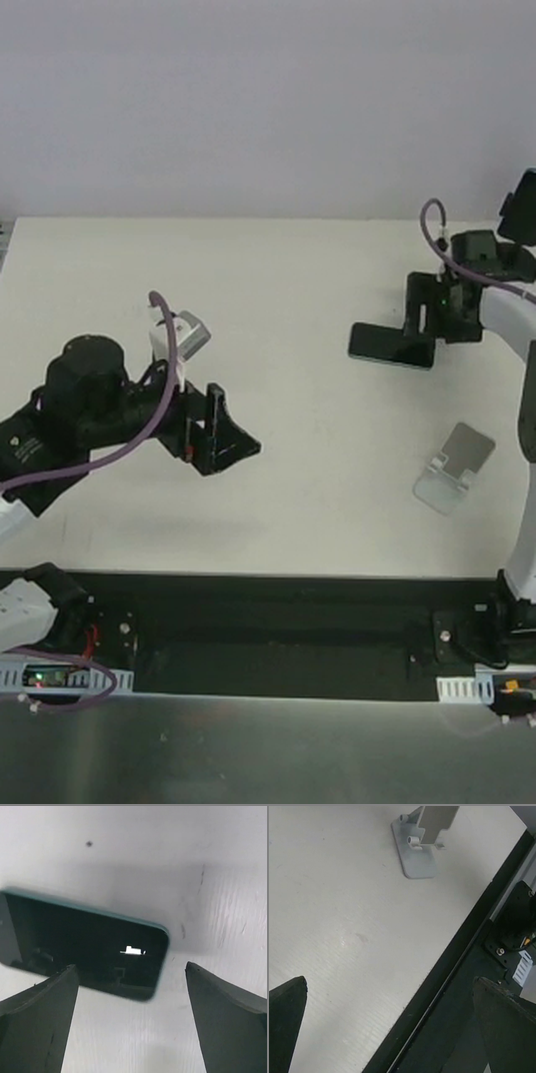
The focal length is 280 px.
Q: How long is a straight line from the fingertips to the phone stand at [426, 828]? Answer in inches.
A: 14.0 in
